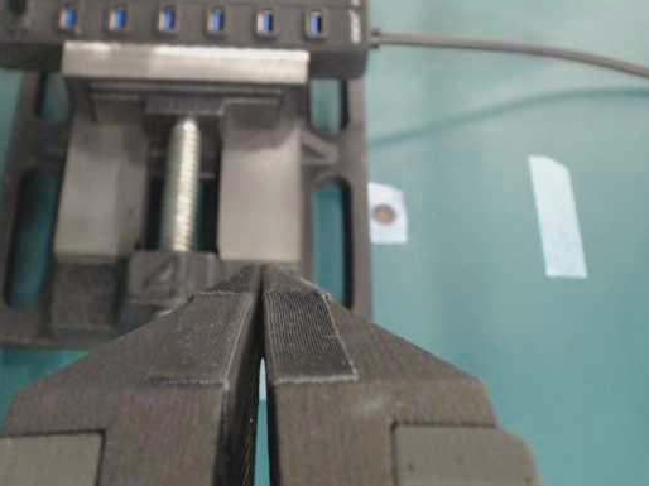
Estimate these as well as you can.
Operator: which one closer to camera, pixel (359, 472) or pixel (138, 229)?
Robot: pixel (359, 472)
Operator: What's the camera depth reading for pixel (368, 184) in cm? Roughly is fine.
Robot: roughly 36 centimetres
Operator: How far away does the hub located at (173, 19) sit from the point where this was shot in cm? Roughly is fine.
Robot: roughly 33 centimetres
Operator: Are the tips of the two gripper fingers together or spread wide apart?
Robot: The fingertips are together, meeting at the front.
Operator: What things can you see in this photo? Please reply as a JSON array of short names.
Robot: ["gripper fingers", "metal vise", "USB hub", "cable", "white tape strip", "white patch with a brown dot", "teal table surface"]
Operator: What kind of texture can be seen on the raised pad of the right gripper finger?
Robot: fine parallel ridges
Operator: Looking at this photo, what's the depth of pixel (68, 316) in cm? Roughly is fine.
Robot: roughly 30 centimetres
